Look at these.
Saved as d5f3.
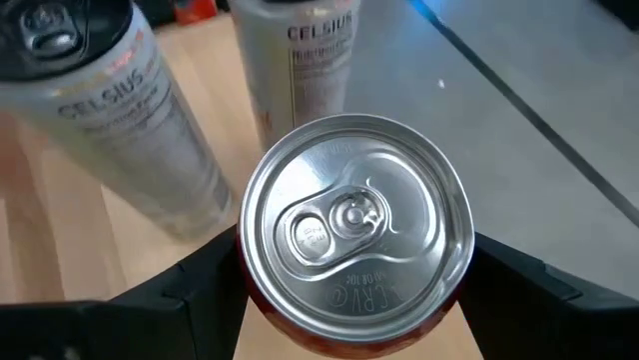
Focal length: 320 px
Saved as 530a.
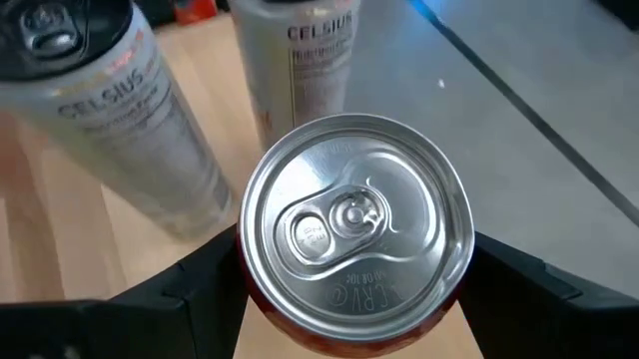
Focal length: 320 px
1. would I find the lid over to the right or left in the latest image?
Left.
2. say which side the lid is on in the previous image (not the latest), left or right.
Left.
